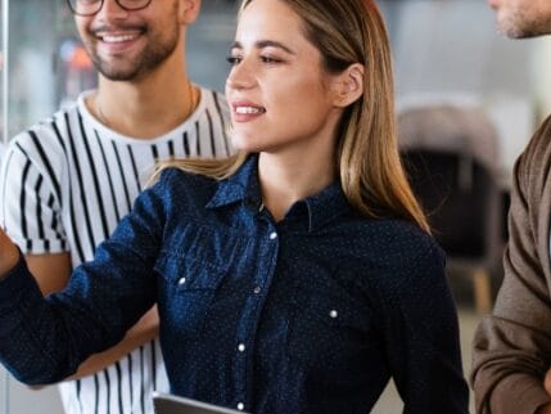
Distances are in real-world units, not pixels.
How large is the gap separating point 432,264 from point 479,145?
5026 millimetres

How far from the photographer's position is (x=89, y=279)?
1837 millimetres

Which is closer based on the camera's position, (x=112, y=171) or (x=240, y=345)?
(x=240, y=345)

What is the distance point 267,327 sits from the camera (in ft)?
5.68

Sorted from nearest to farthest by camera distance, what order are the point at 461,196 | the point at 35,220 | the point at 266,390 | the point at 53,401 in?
the point at 266,390, the point at 35,220, the point at 53,401, the point at 461,196

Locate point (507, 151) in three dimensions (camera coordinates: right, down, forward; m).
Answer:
(1.31, -0.31, 6.74)

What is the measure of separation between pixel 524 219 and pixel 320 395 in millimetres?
382

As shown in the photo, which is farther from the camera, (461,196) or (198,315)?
(461,196)

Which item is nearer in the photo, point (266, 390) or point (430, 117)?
point (266, 390)

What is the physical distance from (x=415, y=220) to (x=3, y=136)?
153 cm

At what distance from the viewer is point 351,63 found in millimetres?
1878

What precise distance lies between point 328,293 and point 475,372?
0.24 metres

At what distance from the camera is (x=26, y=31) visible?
468 cm

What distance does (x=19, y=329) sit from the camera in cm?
170

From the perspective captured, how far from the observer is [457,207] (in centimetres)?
667

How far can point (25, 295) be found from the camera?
170 cm

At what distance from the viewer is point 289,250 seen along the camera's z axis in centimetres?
178

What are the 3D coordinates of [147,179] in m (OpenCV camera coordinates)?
(-0.24, -0.05, 2.27)

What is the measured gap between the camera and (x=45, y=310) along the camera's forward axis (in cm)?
173

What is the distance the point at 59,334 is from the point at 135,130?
2.21ft

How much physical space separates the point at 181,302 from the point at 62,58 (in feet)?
12.7

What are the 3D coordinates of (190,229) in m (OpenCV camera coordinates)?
(-0.13, 0.03, 1.84)

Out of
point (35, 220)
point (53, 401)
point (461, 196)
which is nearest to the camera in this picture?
point (35, 220)
